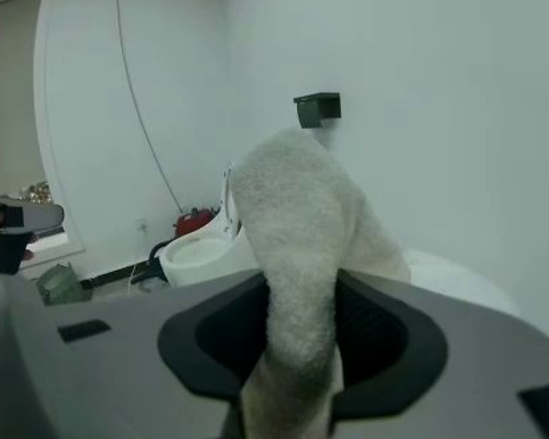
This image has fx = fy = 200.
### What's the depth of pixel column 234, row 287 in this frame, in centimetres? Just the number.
9.1

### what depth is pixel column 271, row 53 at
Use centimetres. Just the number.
84.7

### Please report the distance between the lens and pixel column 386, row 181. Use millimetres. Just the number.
624

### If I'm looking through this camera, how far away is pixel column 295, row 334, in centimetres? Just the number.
9.9

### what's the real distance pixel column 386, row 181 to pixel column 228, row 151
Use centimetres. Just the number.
133.1

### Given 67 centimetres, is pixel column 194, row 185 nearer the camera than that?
no

